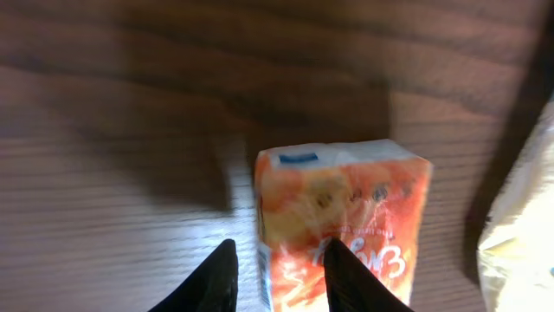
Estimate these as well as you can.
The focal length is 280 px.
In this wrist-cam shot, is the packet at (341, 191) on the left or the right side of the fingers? right
